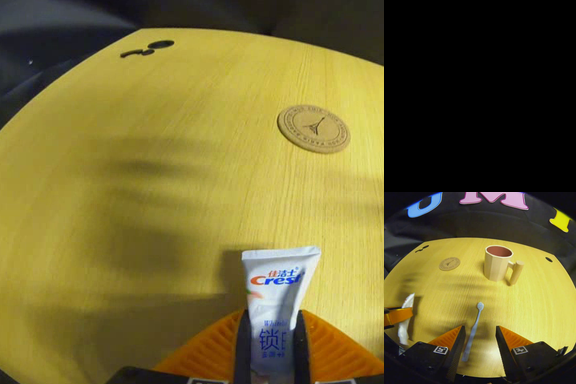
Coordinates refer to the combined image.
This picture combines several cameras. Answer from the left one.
Q1. depth from camera for the toothpaste at (277, 309)
Report lengths in centimetres. Format: JSON
A1. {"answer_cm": 11.3}

Q2. Is the point at (88, 263) or the point at (303, 307) the nearer one? Format: JSON
A2. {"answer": "point at (303, 307)"}

Q3. I want to know how far the point at (172, 218) is from the camera. Report lengths in centimetres. Format: JSON
A3. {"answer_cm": 21.5}

Q4. Does the camera see the point at (332, 356) from a shorter distance than the point at (205, 290)? Format: JSON
A4. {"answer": true}

Q5. How much farther into the scene does the point at (187, 17) lie than the point at (140, 326)? Report lengths in centimetres. Format: JSON
A5. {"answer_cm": 30.1}

Q6. How far does the toothpaste at (277, 309) sit from the point at (332, 356)? Report lengths in centimetres. Format: JSON
A6. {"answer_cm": 4.3}

Q7. What's the 3D distance the point at (205, 290) to the point at (140, 326)? Report lengths in centimetres. Format: JSON
A7. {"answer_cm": 6.0}

